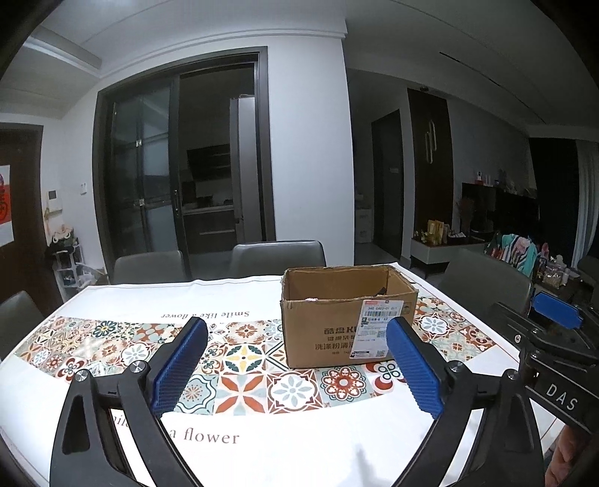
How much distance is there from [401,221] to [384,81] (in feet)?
6.130

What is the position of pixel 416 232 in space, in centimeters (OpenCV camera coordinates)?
(146.9, -28.1, 256.0)

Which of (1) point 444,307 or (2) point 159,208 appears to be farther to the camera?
(2) point 159,208

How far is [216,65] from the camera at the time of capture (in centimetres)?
125.3

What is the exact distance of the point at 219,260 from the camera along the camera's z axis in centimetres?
333.3

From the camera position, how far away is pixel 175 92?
4.259ft

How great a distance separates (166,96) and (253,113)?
29.97 inches

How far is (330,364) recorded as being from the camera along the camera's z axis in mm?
391

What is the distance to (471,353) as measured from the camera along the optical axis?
353mm

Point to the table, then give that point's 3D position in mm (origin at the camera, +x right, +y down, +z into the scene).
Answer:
(262, 442), at (-49, 267, 245)

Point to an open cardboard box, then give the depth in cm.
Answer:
(348, 318), 35.8 cm

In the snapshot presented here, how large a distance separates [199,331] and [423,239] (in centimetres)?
275.7

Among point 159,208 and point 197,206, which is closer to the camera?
point 159,208

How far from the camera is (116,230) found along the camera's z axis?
1566 millimetres

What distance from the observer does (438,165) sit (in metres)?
2.318

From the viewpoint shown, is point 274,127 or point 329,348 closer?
point 329,348

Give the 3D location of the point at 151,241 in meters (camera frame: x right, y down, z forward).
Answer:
(-1.209, -0.109, 1.649)

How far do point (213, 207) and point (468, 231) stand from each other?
12.053 feet

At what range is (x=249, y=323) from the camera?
55.8 centimetres
